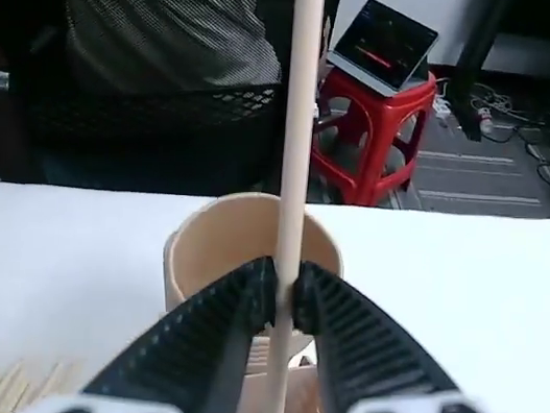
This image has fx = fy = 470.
distance the upright chopstick at (297, 101) to pixel (122, 17): 60.4cm.
the upright chopstick at (297, 101) z distance from camera: 11.7cm.
deeper object, pixel (364, 405) vs pixel (492, 119): Pixel (492, 119).
Euclidean distance pixel (364, 405) to pixel (263, 167): 77.3cm.
farther target (pixel (19, 289), pixel (326, 138)): Pixel (326, 138).
measured depth of pixel (122, 17): 63.5cm.
straight-line distance pixel (19, 289) to pixel (9, 288): 0.7cm.
